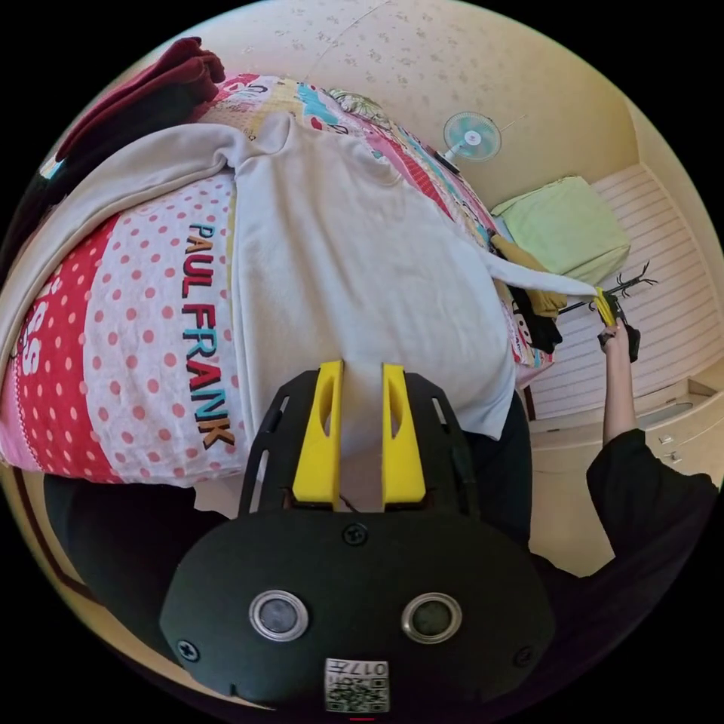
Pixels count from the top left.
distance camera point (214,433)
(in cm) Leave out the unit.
11.0
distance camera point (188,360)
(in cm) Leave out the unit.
10.1
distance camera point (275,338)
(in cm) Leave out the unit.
13.2
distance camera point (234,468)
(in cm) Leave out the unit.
12.6
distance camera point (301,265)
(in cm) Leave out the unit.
14.4
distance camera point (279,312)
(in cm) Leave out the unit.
13.3
